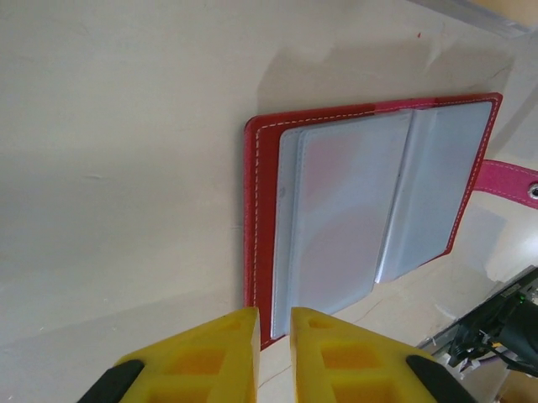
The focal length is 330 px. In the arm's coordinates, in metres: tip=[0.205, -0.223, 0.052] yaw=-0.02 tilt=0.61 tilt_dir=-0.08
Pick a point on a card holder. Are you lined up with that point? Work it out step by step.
Card holder: pixel (353, 210)
Where the gripper would land if it went straight down: (214, 257)
Error right in the image ~ 0.060 m
Error up in the image ~ 0.005 m
Image right, in the arm's axes = (cos(yaw), sin(yaw)) = (cos(-0.02), sin(-0.02)) = (1.000, -0.020)
Image up, in the arm's axes = (-sin(yaw), cos(yaw)) = (0.020, 1.000)
Move = error right * image right + error up * image up = 0.060 * (1.000, -0.020) + 0.005 * (0.020, 1.000) = (0.060, 0.004) m
New position = tip + move = (0.205, -0.223) + (0.060, 0.004) = (0.265, -0.219) m
Length of the move = sqrt(0.060**2 + 0.004**2) = 0.060 m
Lined up (within 0.02 m)? 0.060 >= 0.02, so no
